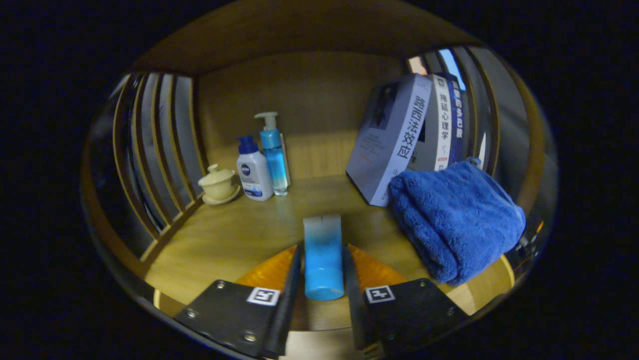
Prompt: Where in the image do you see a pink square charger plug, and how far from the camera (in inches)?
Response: not in this picture

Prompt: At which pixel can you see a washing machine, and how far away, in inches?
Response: not in frame

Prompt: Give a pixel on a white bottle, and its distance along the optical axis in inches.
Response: (253, 172), 10in

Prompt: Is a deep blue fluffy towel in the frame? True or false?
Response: true

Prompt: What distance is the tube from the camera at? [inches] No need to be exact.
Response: 5

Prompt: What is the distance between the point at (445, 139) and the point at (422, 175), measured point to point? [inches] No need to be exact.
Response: 4

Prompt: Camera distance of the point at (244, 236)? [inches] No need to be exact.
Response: 8

